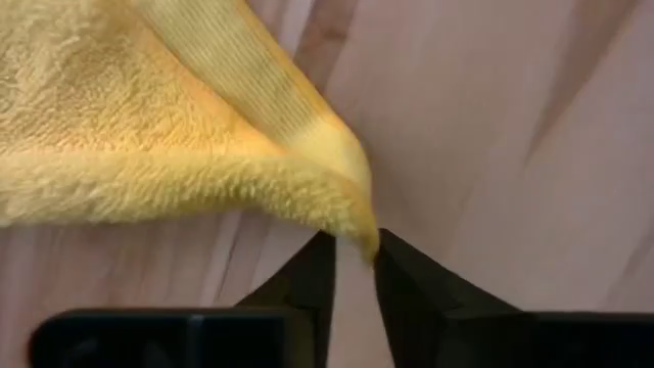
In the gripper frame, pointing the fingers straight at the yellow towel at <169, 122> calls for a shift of 6.4 cm left and 3.8 cm up.
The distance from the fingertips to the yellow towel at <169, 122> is 7.6 cm.
